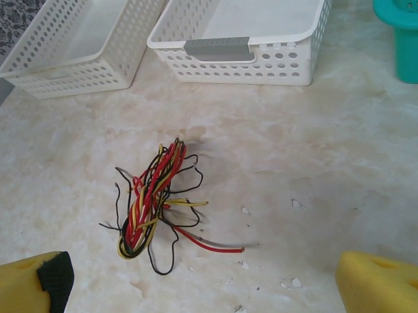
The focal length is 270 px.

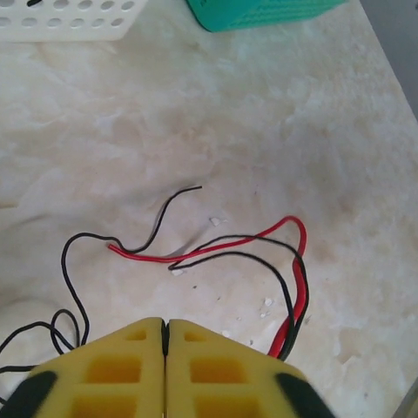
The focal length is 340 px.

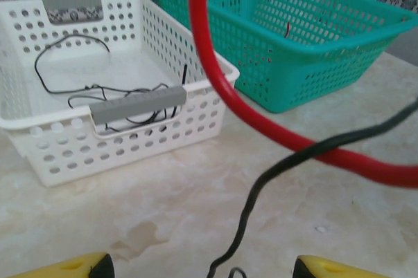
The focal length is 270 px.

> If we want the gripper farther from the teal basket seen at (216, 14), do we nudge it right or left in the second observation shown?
left
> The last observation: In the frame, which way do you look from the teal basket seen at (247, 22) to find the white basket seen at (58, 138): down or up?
down
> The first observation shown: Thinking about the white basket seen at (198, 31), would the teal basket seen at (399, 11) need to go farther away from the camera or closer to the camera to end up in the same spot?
farther
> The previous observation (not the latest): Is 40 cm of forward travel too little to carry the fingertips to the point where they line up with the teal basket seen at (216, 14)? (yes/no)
no
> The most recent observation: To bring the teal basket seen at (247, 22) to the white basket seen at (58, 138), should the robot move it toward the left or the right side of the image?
left
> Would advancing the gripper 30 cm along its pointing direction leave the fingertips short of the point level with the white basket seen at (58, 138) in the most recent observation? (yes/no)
no
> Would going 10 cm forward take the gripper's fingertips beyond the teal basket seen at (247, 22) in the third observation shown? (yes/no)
no
